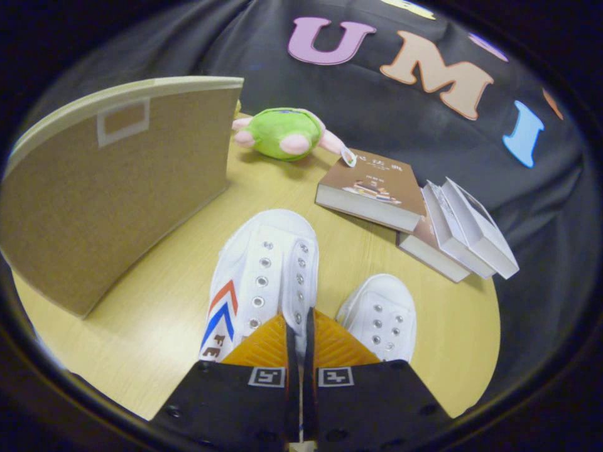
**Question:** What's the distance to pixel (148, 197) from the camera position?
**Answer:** Approximately 142 mm

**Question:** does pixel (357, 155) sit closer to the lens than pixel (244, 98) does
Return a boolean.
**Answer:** True

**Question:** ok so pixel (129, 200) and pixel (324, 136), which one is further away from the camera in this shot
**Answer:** Pixel (324, 136)

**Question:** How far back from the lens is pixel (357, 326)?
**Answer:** Approximately 146 mm

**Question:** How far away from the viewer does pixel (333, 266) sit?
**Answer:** Approximately 244 mm

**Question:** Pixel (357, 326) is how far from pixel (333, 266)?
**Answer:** Approximately 105 mm

